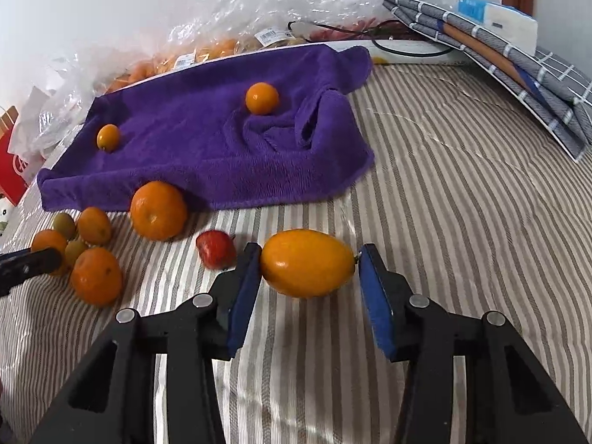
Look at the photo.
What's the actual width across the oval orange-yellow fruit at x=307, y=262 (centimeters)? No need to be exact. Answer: 4 centimeters.
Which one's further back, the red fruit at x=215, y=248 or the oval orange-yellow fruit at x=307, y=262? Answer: The red fruit.
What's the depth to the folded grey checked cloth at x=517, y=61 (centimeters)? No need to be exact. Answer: 18 centimeters.
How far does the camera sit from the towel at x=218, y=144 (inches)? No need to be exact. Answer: 9 inches.
